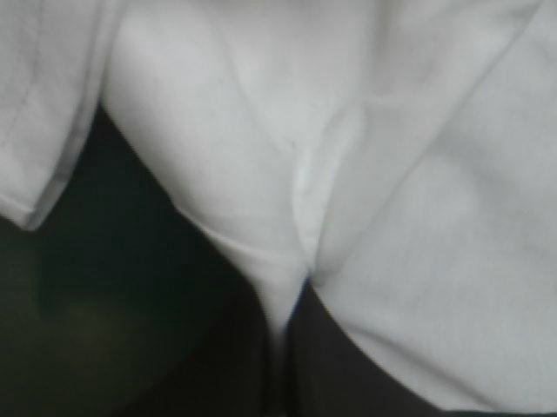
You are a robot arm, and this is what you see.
Q: The point at x=538, y=272 — depth? (Unit: cm) Number only.
A: 14.0
Q: How far into the scene is the point at x=89, y=398, counting from the camera? (Unit: cm) Number only.
A: 11.8
Q: Camera-to-point at x=187, y=309 range? (Unit: cm) Number only.
A: 12.0
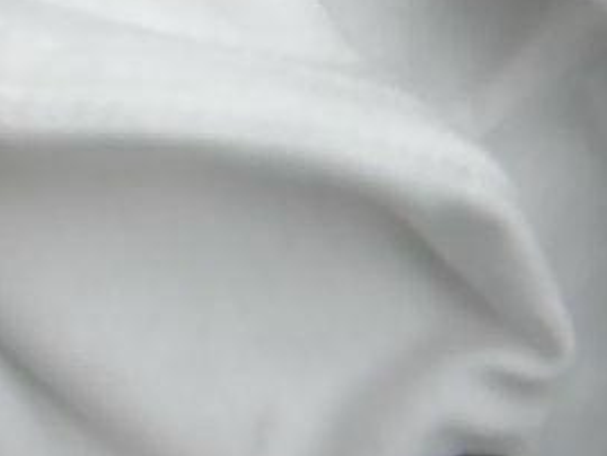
Q: The point at x=447, y=179 — depth? (Unit: cm) Number only.
A: 10.7
Q: How far into the scene is the point at x=283, y=448, counting from the camera? (Unit: cm) Number only.
A: 10.9
Q: Camera-to-point at x=328, y=396 range? (Unit: cm) Number only.
A: 11.2
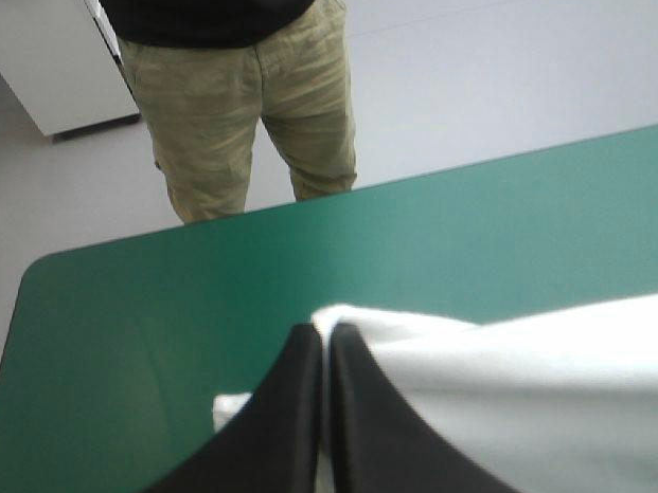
Q: The point at x=414, y=472 — depth? (Unit: cm) Number only.
A: 6.6
Q: How far into the scene is the point at x=179, y=61, counting from the camera? (Unit: cm) Number only.
A: 72.7
Q: Camera-to-point at x=225, y=104 range? (Unit: cm) Number only.
A: 81.0
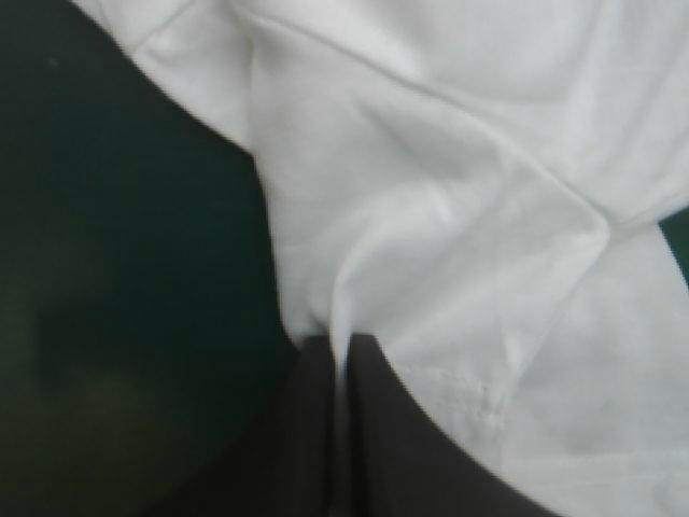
Q: The point at x=516, y=263 — depth? (Unit: cm) Number only.
A: 12.8
Q: How far into the scene is the point at x=493, y=463, counting from the camera? (Unit: cm) Number only.
A: 12.8
Q: Camera-to-point at x=42, y=402 range? (Unit: cm) Number only.
A: 11.0
